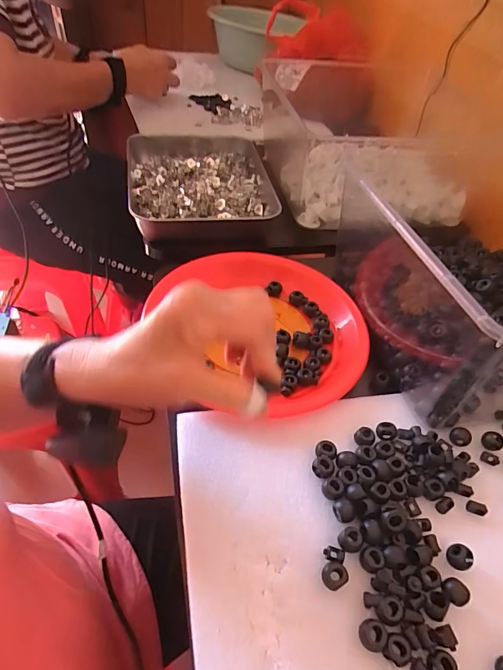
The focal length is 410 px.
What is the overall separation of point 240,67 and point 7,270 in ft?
2.287

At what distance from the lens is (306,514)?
0.308m

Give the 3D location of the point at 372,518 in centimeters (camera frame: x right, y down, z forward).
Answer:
(9.0, 13.7, 29.7)

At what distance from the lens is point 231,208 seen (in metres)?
0.577

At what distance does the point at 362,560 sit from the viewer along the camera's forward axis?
28.3 cm

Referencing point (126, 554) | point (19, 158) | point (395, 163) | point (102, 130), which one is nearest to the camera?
point (126, 554)

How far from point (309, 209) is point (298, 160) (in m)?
0.139

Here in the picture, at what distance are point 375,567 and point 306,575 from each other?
0.048 meters

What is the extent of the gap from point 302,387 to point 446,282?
0.162 m

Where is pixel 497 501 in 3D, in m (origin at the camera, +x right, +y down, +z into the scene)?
(0.202, 0.137, 0.330)

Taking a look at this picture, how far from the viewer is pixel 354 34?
849 mm

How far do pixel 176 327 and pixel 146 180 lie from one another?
427mm

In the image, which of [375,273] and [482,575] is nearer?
[482,575]

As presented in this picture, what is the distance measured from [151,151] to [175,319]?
516mm

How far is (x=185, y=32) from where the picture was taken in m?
1.045

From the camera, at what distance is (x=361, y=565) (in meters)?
0.283

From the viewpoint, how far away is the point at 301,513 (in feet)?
1.010

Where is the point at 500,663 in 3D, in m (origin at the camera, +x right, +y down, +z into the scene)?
(0.157, 0.208, 0.248)

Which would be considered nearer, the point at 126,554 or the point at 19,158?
the point at 126,554

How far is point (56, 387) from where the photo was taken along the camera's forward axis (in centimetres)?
28.6

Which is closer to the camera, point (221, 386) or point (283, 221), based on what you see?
point (221, 386)

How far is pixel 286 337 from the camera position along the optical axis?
434 millimetres

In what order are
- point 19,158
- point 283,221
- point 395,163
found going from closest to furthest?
point 283,221 < point 395,163 < point 19,158
